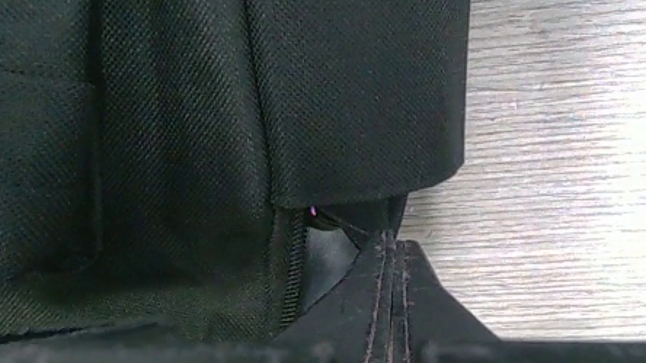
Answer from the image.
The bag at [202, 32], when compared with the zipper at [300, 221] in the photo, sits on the left.
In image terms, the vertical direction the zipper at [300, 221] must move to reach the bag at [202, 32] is up.
